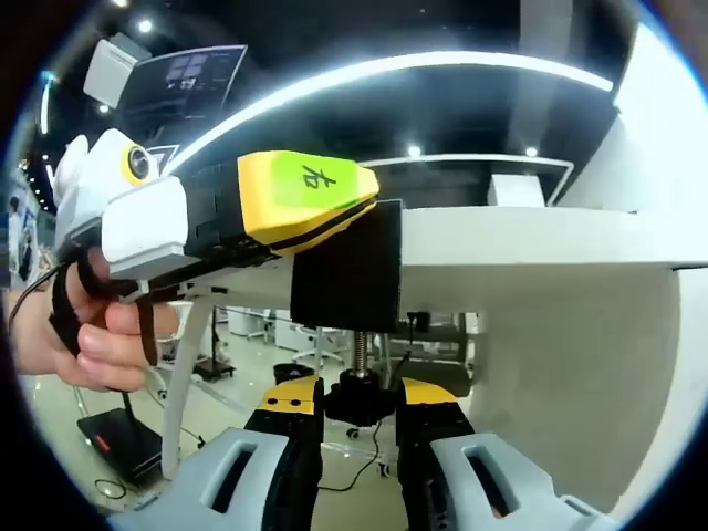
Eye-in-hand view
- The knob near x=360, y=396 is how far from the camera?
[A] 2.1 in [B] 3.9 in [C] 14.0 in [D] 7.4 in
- B
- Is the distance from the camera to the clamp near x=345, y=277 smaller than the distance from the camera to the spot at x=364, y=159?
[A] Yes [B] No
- A
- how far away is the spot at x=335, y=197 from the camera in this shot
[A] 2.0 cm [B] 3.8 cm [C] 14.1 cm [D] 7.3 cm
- D
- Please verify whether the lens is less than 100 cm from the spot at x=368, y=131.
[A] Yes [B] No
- B
